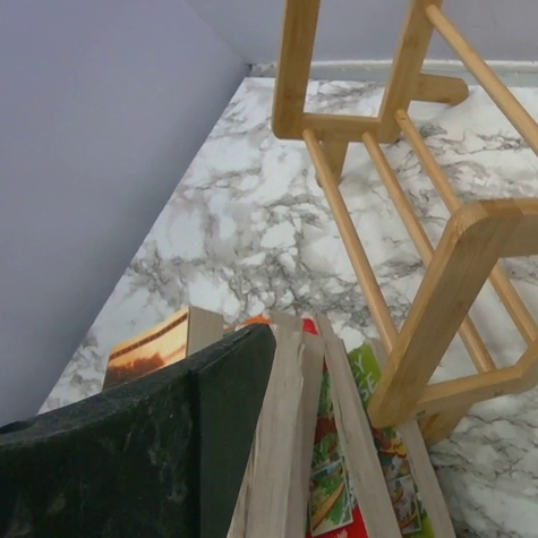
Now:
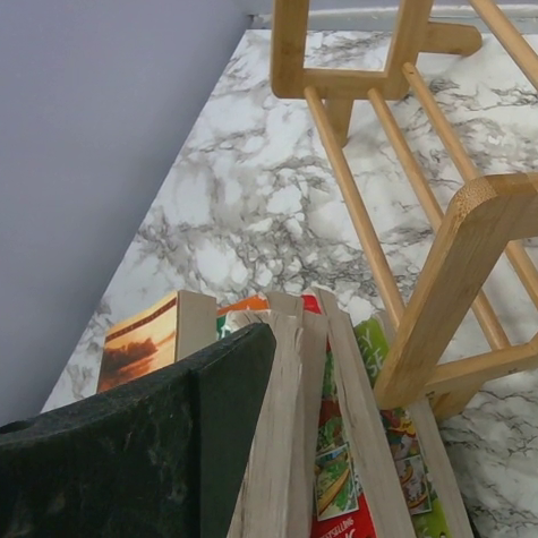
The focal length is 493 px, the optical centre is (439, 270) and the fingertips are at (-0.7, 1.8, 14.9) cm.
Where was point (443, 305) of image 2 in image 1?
[437, 321]
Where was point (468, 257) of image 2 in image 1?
[462, 274]
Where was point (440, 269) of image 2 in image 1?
[437, 284]
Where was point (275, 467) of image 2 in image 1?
[276, 473]
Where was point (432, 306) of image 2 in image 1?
[427, 321]
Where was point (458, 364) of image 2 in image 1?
[447, 384]
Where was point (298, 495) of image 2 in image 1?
[295, 505]
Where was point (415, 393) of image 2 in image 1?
[407, 411]
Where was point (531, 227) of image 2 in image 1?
[518, 247]
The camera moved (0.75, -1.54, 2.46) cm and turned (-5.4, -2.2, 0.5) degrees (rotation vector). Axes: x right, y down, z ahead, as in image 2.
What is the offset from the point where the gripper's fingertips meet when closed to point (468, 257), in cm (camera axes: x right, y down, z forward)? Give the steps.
Same point in image 1: (462, 274)
Lens distortion: small
Corrected for the turn = (462, 274) rotated by (5.4, 2.2, -0.5) degrees = (481, 227)
Disparity in y = 227 − 257 = -30 px
Pixels from centre = 227 − 270 = -43 px
Depth = (focal length × move down − pixels from centre × move ahead) / disparity = (493 × (-1.54) − (-43) × 2.46) / (-30) = (-759.22 − (-105.78)) / (-30) = -653.44 / (-30) = 21.8 cm
Right of the camera = (x − centre x) × depth / focal length = (468 − 439) × 21.8 / 493 = 1.3 cm
Down from the camera = (y − centre y) × depth / focal length = (257 − 270) × 21.8 / 493 = -0.6 cm
From the fingertips = (right, down, depth) − fingertips = (1.3, -0.6, 21.8) − (-0.7, 1.8, 14.9) = (2.0, -2.4, 6.9) cm
Would closing now pinch that exact spot? no
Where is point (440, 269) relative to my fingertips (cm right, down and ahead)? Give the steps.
Same point in image 1: (437, 284)
Lens distortion: small
Corrected for the turn = (437, 284) rotated by (5.4, 2.2, -0.5) degrees = (456, 237)
Disparity in y = 237 − 269 = -32 px
Pixels from centre = 237 − 270 = -33 px
Depth = (focal length × move down − pixels from centre × move ahead) / disparity = (493 × (-1.54) − (-33) × 2.46) / (-32) = (-759.22 − (-81.18)) / (-32) = -678.04 / (-32) = 21.2 cm
Right of the camera = (x − centre x) × depth / focal length = (440 − 439) × 21.2 / 493 = 0.0 cm
Down from the camera = (y − centre y) × depth / focal length = (269 − 270) × 21.2 / 493 = 0.0 cm
From the fingertips = (right, down, depth) − fingertips = (0.0, 0.0, 21.2) − (-0.7, 1.8, 14.9) = (0.7, -1.8, 6.3) cm
Would closing now pinch that exact spot? no
